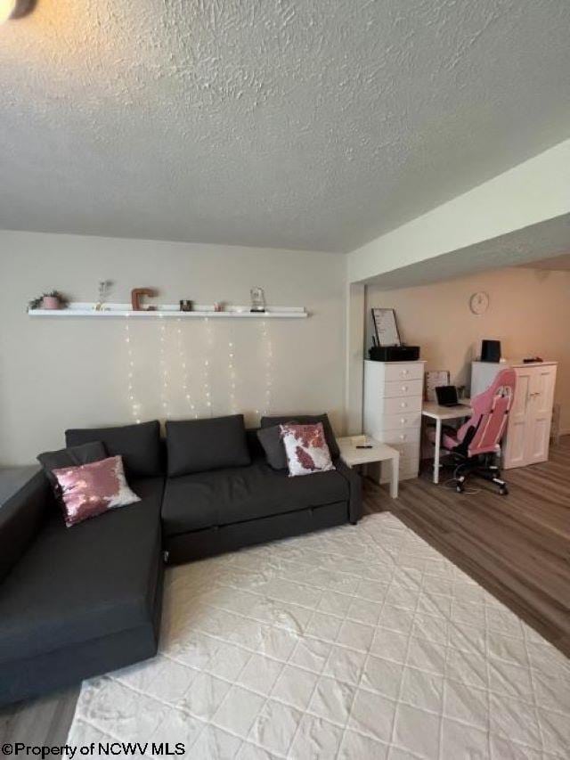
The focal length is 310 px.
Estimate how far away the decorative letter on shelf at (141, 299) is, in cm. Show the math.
Edge pixels: (130, 295), (158, 295)
Physical size ≈ 23.5 cm
Size in pixels = 158 − 130 = 28 px
Distance from the camera = focal length × physical size / size in pixels = 310 × 23.5 / 28 = 260.2 cm
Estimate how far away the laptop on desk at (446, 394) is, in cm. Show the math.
Edge pixels: (435, 395), (458, 395)
Physical size ≈ 26.4 cm
Size in pixels = 458 − 435 = 23 px
Distance from the camera = focal length × physical size / size in pixels = 310 × 26.4 / 23 = 355.8 cm
